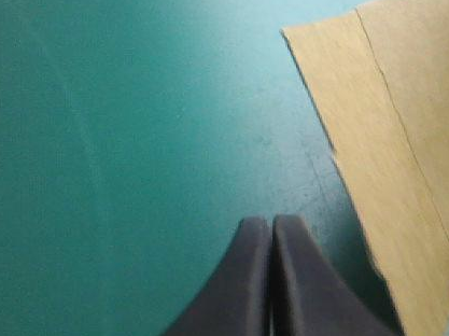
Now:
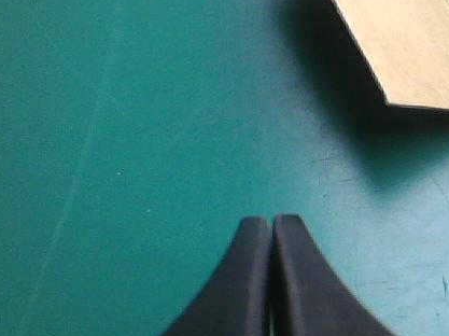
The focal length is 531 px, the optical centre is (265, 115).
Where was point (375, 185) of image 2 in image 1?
out of view
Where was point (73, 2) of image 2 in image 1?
[46, 315]
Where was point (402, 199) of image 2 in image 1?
out of view
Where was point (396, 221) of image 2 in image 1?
out of view
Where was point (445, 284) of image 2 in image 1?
out of view
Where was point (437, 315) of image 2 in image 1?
out of view
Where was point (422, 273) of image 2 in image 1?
out of view
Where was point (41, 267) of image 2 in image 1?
out of view
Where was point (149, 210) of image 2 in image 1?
out of view
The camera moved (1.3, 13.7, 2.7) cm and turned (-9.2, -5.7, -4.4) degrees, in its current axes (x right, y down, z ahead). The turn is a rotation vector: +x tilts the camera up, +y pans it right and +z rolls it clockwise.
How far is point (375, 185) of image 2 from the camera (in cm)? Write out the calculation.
Same point in image 1: out of view, so can't triangulate
Depth ≈ 27.2 cm
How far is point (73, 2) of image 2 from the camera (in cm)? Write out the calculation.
Same point in image 1: (46, 315)
Lens distortion: small
Corrected for the turn = (46, 315) rotated by (9.2, 5.7, 4.4) degrees = (103, 203)
Shift in y = 203 − 2 = 201 px
Pixels from centre = 203 − 115 = 88 px
Depth = (focal length × move down − pixels from centre × move ahead) / shift = (531 × 13.7 − 88 × 2.7) / 201 = (7274.7 − 237.6) / 201 = 7037.1 / 201 = 35.0 cm
